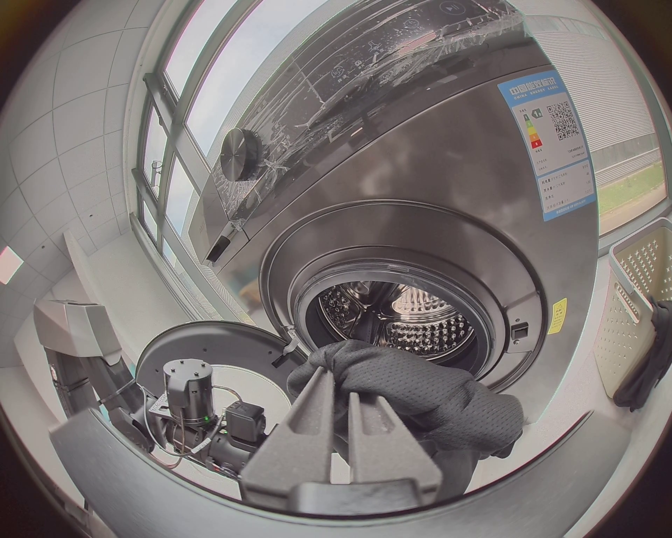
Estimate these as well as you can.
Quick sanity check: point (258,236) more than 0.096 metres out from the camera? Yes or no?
yes
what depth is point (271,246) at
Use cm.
23.5 centimetres
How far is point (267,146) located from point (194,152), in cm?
152.5 centimetres
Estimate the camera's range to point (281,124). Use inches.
5.3 inches
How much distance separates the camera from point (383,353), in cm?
7.4 centimetres
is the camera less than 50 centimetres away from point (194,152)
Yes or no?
no
